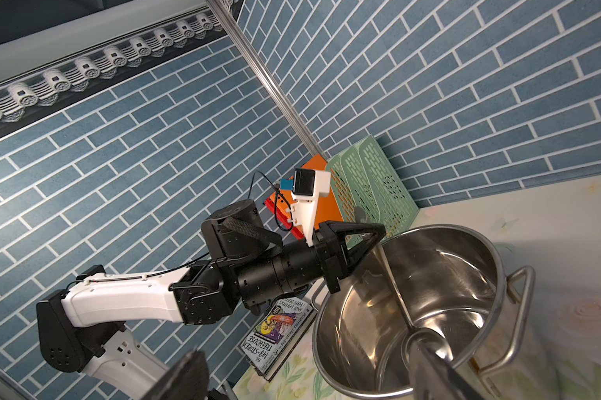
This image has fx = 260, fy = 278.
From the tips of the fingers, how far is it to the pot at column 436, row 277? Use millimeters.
437 mm
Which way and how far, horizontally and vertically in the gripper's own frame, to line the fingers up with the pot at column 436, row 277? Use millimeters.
232 mm to the right and 219 mm down
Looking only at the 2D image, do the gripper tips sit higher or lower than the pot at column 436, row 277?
lower
